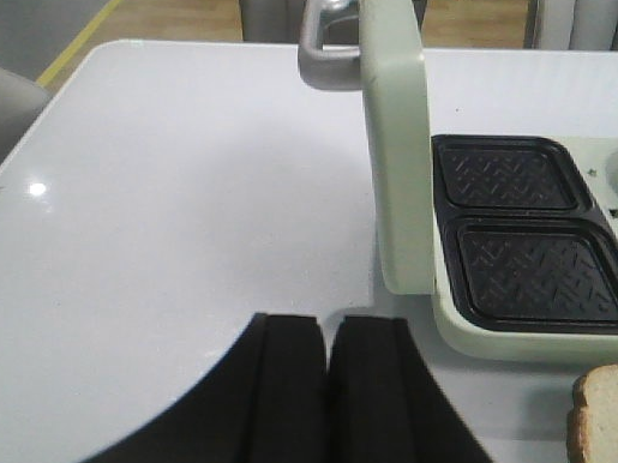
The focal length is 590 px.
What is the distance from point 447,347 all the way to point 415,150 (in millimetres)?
211

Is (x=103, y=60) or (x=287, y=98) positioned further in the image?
(x=103, y=60)

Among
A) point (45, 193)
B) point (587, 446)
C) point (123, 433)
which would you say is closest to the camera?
point (587, 446)

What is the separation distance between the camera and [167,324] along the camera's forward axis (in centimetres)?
47.8

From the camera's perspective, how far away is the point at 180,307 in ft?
1.611

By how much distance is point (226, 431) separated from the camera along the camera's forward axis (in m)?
0.079

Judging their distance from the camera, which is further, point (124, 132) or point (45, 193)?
point (124, 132)

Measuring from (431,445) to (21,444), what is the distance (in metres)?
0.399

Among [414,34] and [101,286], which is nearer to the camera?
[414,34]

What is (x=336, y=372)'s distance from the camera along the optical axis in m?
0.098

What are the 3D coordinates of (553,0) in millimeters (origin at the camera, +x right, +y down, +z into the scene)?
(495, -467, 1174)

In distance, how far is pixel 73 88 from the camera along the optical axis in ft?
2.574

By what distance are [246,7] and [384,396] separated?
1.505 meters

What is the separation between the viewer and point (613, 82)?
792 mm

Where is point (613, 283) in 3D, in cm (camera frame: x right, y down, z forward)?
(22.3, 3.8, 42.6)

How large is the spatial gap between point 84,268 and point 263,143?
9.86 inches

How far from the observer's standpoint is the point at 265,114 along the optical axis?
0.732 metres

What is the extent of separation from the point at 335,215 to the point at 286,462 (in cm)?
50.6

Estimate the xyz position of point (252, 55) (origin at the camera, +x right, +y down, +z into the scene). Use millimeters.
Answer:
(-82, -257, 862)

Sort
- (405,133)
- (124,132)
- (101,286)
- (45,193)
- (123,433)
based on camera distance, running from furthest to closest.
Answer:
(124,132) → (45,193) → (101,286) → (123,433) → (405,133)

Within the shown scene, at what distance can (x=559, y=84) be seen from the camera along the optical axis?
2.580 feet

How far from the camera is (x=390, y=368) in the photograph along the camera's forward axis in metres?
0.096
